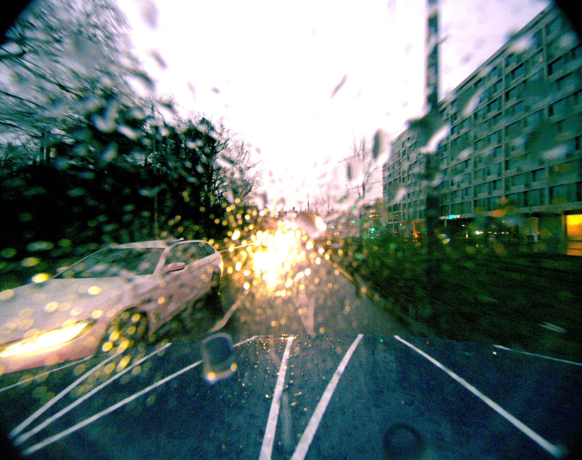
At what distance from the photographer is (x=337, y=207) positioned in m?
19.1

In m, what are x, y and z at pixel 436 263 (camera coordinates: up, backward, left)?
(-1.41, -9.28, -6.54)

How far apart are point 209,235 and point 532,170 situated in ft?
149

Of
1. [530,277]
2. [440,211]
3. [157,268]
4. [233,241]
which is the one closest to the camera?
[157,268]

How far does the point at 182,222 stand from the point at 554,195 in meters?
46.0

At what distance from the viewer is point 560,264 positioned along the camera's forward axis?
8.60 meters

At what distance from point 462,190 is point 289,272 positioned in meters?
50.5

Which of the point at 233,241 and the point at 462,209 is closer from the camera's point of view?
the point at 233,241

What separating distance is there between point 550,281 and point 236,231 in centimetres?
2770

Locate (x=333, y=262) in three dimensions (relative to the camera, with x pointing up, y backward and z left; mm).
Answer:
(-1443, -9729, -1983)

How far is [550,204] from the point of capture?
28.1 m

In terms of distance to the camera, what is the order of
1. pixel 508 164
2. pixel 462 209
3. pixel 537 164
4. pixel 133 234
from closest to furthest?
pixel 133 234, pixel 537 164, pixel 508 164, pixel 462 209

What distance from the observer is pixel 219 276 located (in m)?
5.61

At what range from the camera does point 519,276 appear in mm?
6574

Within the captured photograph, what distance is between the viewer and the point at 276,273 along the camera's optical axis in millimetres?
8444

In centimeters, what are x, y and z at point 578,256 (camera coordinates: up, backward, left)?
(-134, -1119, -1567)

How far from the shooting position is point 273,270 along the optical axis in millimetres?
9002

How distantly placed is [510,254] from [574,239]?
2610 centimetres

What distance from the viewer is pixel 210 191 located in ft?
88.4

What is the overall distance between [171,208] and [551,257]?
935 inches

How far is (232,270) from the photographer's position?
7.00 meters

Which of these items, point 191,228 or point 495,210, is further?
point 495,210
